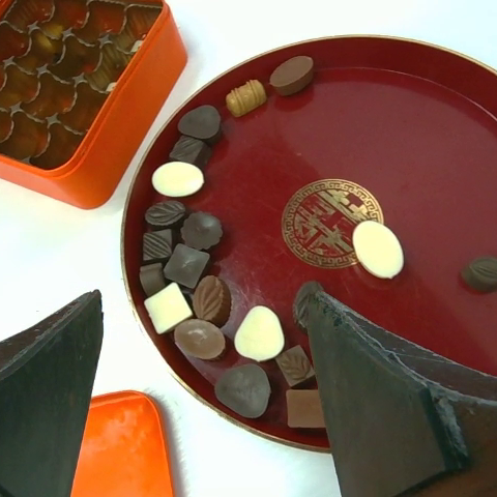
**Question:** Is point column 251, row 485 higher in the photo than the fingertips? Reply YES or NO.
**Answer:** NO

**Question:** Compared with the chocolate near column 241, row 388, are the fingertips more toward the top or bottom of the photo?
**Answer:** top

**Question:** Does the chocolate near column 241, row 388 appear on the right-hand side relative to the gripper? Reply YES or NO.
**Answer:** YES

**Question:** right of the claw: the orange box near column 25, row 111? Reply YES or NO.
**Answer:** NO

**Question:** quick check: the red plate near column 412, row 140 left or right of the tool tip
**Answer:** right

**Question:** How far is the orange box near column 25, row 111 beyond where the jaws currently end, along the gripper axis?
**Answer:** 25.5 centimeters

